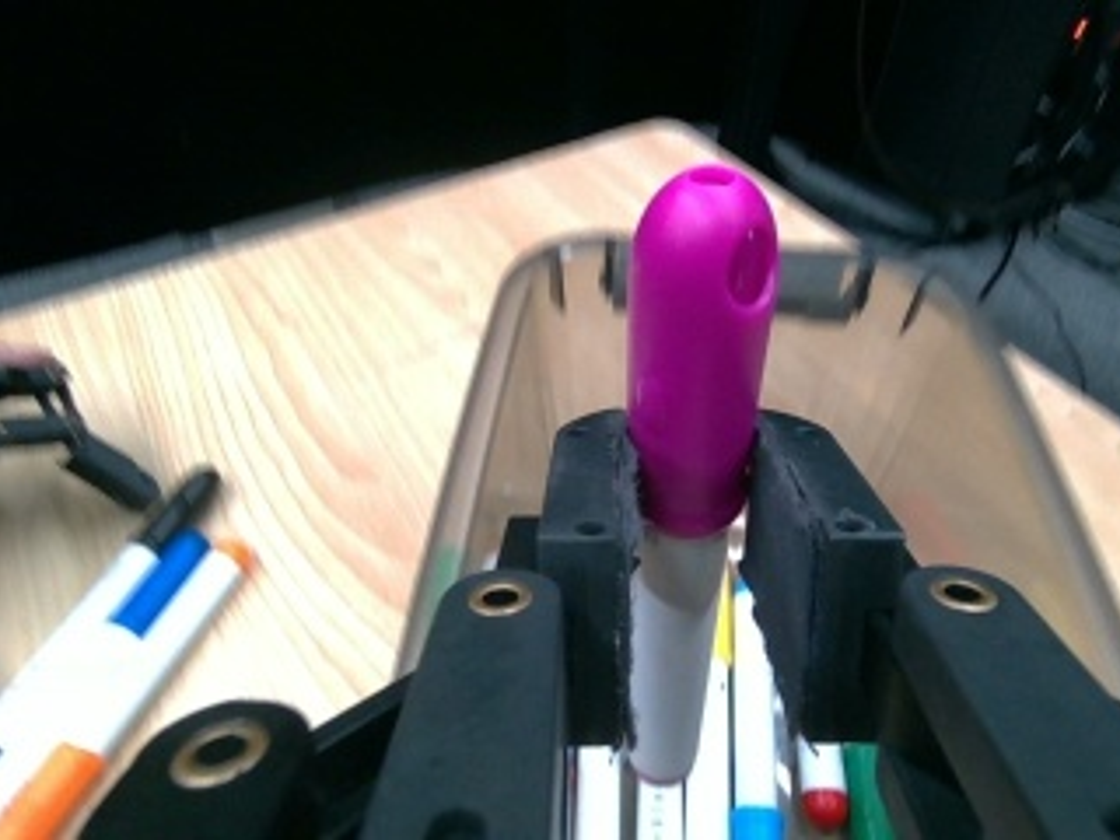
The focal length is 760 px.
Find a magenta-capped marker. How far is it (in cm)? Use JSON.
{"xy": [705, 257], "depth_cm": 8.1}
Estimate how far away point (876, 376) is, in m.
0.295
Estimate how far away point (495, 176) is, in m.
0.542
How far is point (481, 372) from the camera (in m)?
0.226
